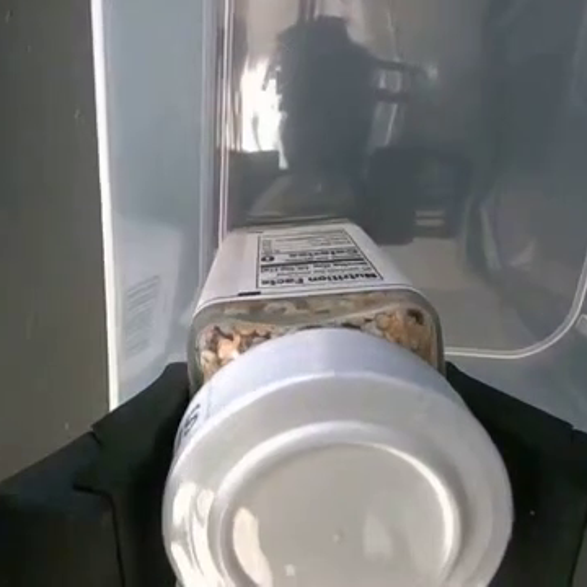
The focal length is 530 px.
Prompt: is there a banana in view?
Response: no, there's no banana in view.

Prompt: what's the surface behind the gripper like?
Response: shiny grey plastic, maybe a bin

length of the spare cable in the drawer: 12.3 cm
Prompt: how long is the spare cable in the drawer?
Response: the spare cable is 12.3 cm long.

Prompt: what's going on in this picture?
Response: a black gripper is holding a clear container with a white lid and a nutrition label, with bits of seasoning or something similar inside, over a shiny grey plastic surface.

